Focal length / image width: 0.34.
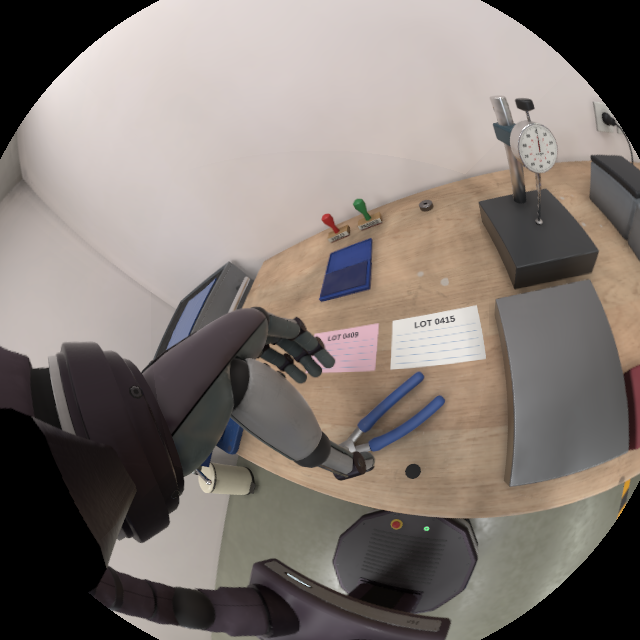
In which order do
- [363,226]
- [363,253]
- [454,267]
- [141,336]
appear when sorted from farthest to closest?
[141,336] → [363,226] → [363,253] → [454,267]

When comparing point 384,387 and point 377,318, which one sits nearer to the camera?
point 384,387

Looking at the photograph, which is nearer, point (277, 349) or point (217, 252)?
point (277, 349)

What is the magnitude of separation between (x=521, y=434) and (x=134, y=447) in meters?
0.246

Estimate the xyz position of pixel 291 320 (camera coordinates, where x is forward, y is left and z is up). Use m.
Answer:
(0.172, 0.023, 0.000)

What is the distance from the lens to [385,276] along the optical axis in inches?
14.34

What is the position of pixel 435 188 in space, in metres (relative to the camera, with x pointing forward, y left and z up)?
(0.403, -0.280, 0.319)

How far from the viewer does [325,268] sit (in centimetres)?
49.2

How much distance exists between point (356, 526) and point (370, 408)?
0.808 m

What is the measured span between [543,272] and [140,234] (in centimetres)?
130.6

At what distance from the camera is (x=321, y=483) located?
235mm

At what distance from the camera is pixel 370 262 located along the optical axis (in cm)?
39.5

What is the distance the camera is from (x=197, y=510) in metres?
1.043

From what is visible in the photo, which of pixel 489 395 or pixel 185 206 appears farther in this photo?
pixel 185 206

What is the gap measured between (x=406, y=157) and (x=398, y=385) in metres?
0.478

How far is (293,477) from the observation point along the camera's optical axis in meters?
0.262

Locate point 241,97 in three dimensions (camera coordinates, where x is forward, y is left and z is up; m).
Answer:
(0.278, 0.179, 0.507)

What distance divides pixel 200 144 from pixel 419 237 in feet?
1.992

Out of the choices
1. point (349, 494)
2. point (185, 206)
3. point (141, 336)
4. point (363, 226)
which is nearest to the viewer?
point (349, 494)

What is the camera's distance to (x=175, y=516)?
0.882 meters

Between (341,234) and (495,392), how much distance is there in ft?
1.523

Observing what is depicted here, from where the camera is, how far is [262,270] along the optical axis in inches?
28.85

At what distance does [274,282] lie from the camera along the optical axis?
0.618m
